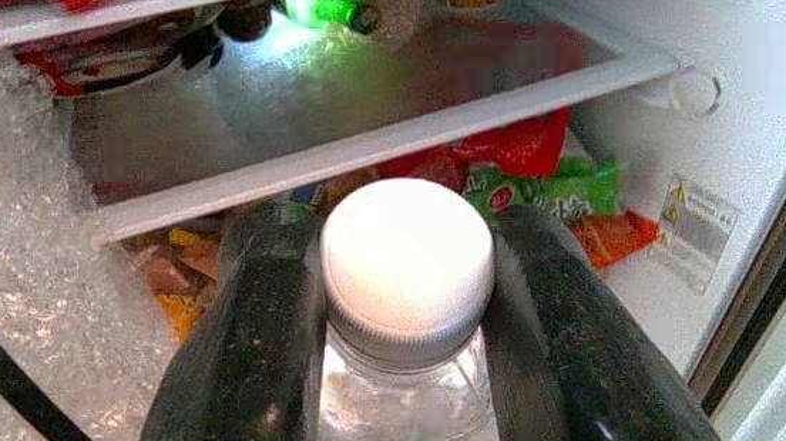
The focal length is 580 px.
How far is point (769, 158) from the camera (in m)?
0.381
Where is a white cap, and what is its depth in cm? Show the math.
Position in the image: (406, 248)
Endpoints: (407, 179), (407, 366)
Span in pixels = 366 - 179 = 187 px
Real span ~ 2.9 cm
Depth = focal length * real span / span in pixels = 580 * 2.9 / 187 = 9.0 cm
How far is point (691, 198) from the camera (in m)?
0.446
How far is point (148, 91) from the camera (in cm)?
48.9
